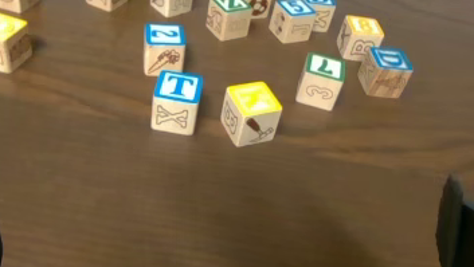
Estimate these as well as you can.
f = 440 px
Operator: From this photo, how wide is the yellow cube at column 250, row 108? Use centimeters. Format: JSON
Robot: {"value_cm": 4.0}
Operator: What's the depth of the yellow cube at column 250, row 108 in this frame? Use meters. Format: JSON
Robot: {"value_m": 0.284}
